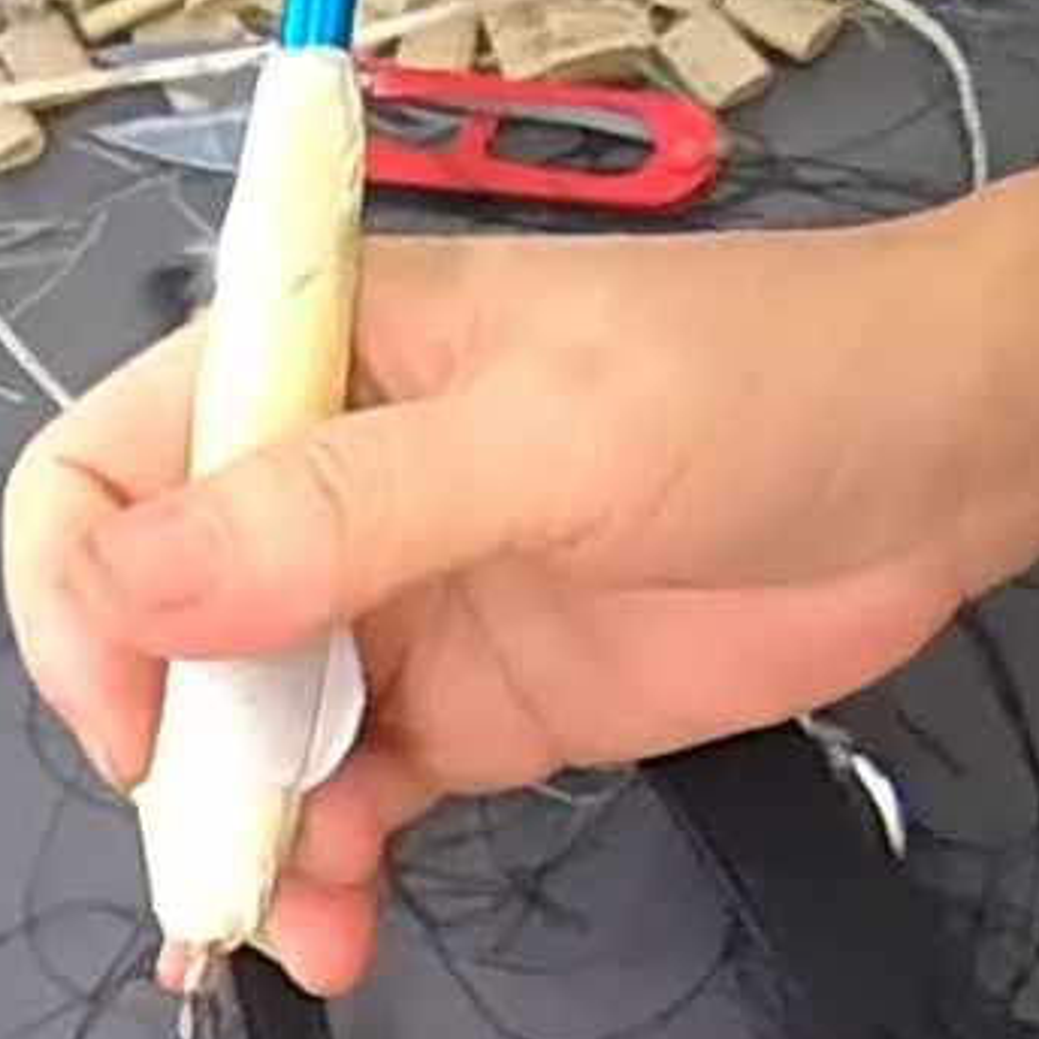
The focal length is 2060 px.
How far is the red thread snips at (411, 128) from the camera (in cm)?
38.4
